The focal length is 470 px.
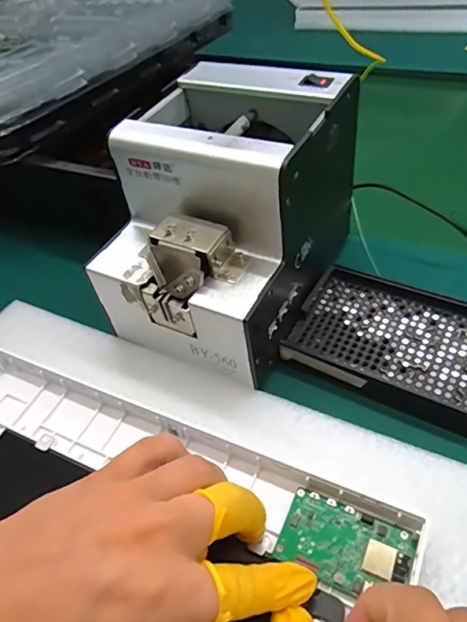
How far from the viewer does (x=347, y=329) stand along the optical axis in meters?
0.34

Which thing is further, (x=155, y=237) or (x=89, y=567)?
(x=155, y=237)

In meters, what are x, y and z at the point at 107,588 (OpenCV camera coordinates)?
(-0.048, 0.106, 0.181)

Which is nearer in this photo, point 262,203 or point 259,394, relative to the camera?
point 262,203

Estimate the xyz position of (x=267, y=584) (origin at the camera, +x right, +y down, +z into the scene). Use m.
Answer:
(0.015, 0.121, 0.210)

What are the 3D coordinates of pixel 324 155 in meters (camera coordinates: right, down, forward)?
(0.058, -0.099, 0.301)

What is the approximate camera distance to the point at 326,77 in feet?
1.03

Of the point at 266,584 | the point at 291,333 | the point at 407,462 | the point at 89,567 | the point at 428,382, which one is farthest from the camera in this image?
the point at 291,333

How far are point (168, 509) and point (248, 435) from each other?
103 millimetres

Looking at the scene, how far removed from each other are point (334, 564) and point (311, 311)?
0.569 ft

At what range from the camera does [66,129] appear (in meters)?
0.46

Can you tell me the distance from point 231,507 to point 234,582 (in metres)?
0.03

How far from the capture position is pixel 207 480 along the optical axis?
0.22 m

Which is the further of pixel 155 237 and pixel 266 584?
pixel 155 237

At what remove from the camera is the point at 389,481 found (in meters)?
0.27

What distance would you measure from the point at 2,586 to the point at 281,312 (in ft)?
0.69

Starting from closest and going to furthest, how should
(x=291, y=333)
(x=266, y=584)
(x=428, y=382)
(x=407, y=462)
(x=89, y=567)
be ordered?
(x=89, y=567)
(x=266, y=584)
(x=407, y=462)
(x=428, y=382)
(x=291, y=333)

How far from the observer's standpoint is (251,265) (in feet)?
0.98

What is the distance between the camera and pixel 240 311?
275mm

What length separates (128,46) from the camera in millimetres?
527

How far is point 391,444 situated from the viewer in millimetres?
282

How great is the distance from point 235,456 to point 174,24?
1.765ft

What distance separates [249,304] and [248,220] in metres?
0.06
